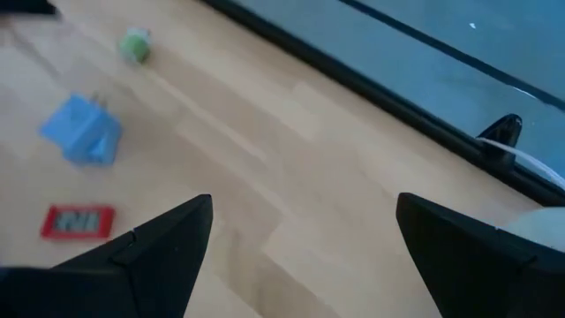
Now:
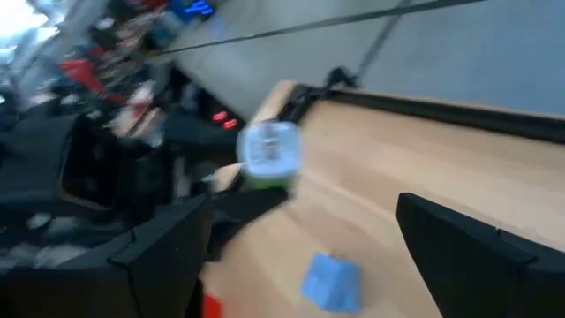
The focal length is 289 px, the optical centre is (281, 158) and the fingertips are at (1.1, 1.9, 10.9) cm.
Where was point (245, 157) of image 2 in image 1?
out of view
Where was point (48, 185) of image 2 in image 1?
out of view
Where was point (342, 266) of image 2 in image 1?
[99, 112]
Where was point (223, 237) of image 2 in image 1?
out of view
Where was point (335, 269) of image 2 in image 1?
[90, 113]
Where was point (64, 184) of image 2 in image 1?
out of view
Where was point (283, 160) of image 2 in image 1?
out of view
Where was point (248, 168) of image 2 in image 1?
out of view
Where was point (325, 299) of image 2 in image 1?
[72, 142]
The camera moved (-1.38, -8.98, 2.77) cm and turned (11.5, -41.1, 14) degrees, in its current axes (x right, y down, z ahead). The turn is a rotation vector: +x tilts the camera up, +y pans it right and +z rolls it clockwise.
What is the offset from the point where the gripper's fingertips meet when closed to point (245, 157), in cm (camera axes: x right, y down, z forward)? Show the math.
In image 1: out of view, so can't triangulate
Depth ~ 14.9 cm
Right of the camera = (x - centre x) * depth / focal length = (245 - 281) * 14.9 / 289 = -1.9 cm
Down from the camera = (y - centre y) * depth / focal length = (157 - 158) * 14.9 / 289 = -0.1 cm
From the fingertips = (right, down, depth) - fingertips = (-1.9, -0.1, 14.9) - (1.1, 1.9, 10.9) = (-3.0, -2.0, 4.0) cm
Between the fingers? no
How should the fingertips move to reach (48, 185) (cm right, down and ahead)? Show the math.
In image 1: out of view, so can't triangulate
Depth ~ 14.4 cm
Right of the camera ~ -11.8 cm
Down from the camera ~ 1.4 cm
From the fingertips = (right, down, depth) - fingertips = (-11.8, 1.4, 14.4) - (1.1, 1.9, 10.9) = (-12.9, -0.5, 3.5) cm
Between the fingers? no
